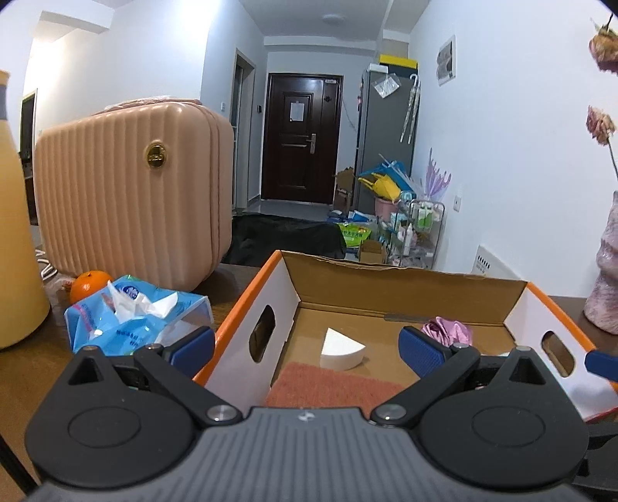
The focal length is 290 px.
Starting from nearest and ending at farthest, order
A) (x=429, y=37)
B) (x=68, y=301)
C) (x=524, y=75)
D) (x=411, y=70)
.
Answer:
(x=68, y=301)
(x=524, y=75)
(x=429, y=37)
(x=411, y=70)

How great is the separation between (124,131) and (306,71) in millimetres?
4470

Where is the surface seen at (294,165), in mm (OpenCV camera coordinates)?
(-214, -1453, 4401)

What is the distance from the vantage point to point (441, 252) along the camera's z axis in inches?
69.48

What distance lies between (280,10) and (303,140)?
2.096m

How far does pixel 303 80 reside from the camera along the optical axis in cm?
386.9

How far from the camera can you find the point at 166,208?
280 mm

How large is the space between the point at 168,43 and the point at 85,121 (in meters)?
2.691

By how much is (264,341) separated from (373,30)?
4202 millimetres

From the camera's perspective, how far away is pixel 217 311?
1.068 ft

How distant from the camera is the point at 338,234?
107.3 cm

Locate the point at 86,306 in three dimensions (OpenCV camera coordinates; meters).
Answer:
(-0.208, 0.045, 0.210)

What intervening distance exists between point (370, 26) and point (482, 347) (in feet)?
13.247

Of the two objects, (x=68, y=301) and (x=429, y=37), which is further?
(x=429, y=37)

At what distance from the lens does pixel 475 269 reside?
1246 mm

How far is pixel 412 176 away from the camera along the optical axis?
2555 millimetres

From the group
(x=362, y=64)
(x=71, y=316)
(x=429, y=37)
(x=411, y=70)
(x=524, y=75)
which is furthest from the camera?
(x=362, y=64)

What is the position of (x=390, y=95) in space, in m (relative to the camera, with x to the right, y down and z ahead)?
(0.801, -1.569, 2.395)

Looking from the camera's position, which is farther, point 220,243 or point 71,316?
point 220,243

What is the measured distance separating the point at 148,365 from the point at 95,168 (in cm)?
30.9

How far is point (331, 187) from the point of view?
446.3 centimetres

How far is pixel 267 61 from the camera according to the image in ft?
12.362

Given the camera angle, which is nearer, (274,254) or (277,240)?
(274,254)
